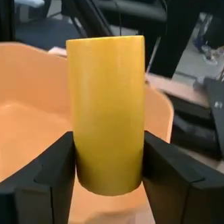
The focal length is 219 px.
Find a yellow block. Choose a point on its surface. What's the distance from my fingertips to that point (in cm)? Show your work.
Where the fingertips would meet: at (103, 141), depth ≈ 10.9 cm
Yellow block: at (107, 109), depth ≈ 8.0 cm
Ahead = object depth − fingertip depth = 8.0 − 10.9 = -2.9 cm
Right of the fingertips ≈ -0.2 cm
Down from the fingertips ≈ -1.7 cm
Total distance = √(ahead² + right² + down²) = √((-2.9)² + (-0.2)² + (-1.7)²) = 3.4 cm
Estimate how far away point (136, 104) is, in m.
0.083
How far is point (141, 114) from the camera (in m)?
0.086
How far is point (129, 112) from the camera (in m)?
0.082
